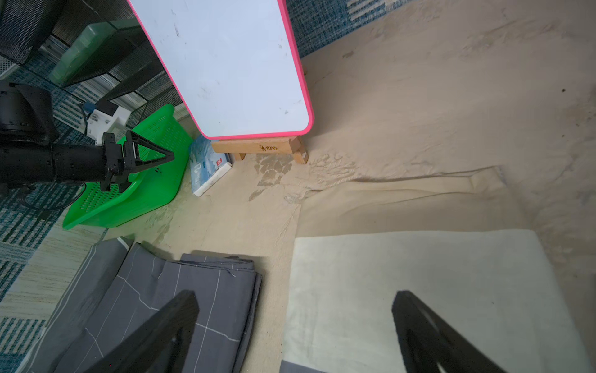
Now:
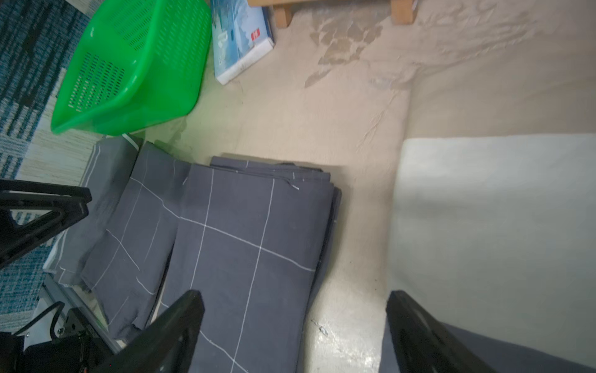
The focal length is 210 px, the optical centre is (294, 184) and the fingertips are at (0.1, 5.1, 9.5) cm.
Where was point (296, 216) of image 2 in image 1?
[231, 297]
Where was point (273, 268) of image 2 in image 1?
[213, 344]
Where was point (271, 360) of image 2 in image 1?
out of view
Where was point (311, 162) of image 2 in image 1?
[248, 254]
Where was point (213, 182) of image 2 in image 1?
[179, 275]
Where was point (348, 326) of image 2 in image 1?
out of view
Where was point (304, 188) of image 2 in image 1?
[238, 276]
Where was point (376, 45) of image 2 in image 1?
[288, 175]
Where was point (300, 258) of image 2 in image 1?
[230, 332]
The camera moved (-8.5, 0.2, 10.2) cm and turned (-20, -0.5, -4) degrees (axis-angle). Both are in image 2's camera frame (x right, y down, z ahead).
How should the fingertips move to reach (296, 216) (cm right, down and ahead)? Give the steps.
Same point in image 1: (231, 297)
Lens distortion: small
Corrected for the turn = (231, 297) rotated by (20, 0.5, 4) degrees = (235, 211)
Disparity in x = 235 − 296 = -61 px
Pixels from centre = 235 − 294 = -59 px
Depth = (focal length × move right − pixels from centre × move ahead) / disparity = (210 × (-8.5) − (-59) × 10.2) / (-61) = (-1785 − (-601.8)) / (-61) = -1183.2 / (-61) = 19.4 cm
Right of the camera ≈ 0.2 cm
Down from the camera ≈ 2.7 cm
From the fingertips = (right, down, depth) − fingertips = (0.2, 2.7, 19.4) − (0.1, 5.1, 9.5) = (0.1, -2.4, 9.9) cm
Between the fingers? no
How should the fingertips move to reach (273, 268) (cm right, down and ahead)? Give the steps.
Same point in image 1: (213, 344)
Lens distortion: small
Corrected for the turn = (213, 344) rotated by (20, 0.5, 4) degrees = (221, 245)
Disparity in x = 221 − 273 = -52 px
Pixels from centre = 221 − 294 = -73 px
Depth = (focal length × move right − pixels from centre × move ahead) / disparity = (210 × (-8.5) − (-73) × 10.2) / (-52) = (-1785 − (-744.6)) / (-52) = -1040.4 / (-52) = 20.0 cm
Right of the camera ≈ -2.0 cm
Down from the camera ≈ 7.4 cm
From the fingertips = (right, down, depth) − fingertips = (-2.0, 7.4, 20.0) − (0.1, 5.1, 9.5) = (-2.1, 2.3, 10.5) cm
Between the fingers? no
